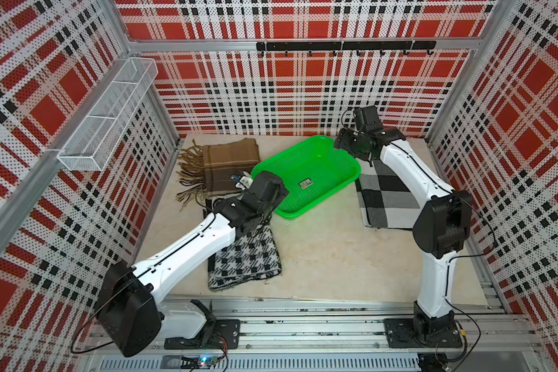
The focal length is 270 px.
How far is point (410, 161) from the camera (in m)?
0.604
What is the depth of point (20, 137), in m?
0.566
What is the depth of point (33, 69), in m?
0.596
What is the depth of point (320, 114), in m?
1.213
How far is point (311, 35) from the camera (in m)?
0.914
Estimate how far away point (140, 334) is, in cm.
41.3
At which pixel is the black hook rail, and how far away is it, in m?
(407, 47), 0.905 m
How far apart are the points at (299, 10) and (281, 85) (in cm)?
29.5
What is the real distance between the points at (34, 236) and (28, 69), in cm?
36.3
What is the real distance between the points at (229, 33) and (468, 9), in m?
0.767
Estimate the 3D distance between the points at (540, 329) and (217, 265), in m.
0.919
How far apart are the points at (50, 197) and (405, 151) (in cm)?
83.5
